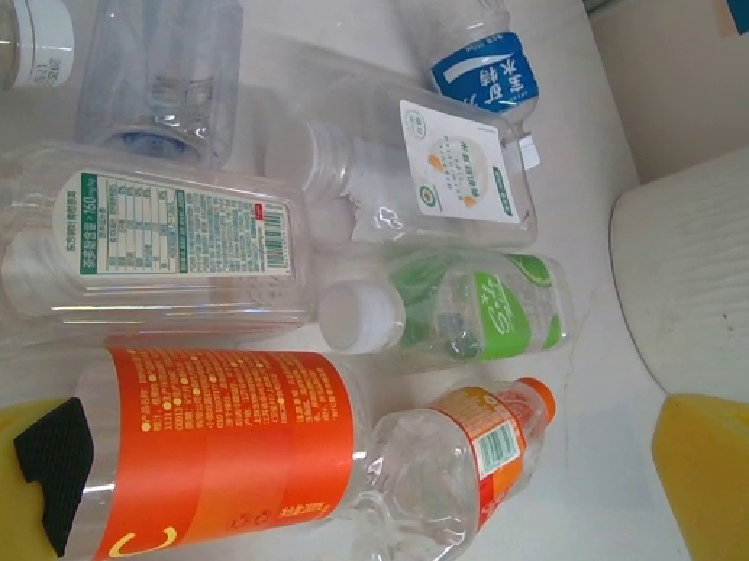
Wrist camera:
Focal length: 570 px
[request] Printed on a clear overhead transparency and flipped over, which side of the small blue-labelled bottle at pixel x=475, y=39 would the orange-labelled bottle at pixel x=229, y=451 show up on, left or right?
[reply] right
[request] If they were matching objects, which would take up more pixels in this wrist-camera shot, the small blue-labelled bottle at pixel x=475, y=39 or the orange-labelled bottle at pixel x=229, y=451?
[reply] the orange-labelled bottle
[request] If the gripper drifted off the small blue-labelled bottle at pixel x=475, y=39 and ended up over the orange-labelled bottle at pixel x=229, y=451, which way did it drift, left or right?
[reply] left
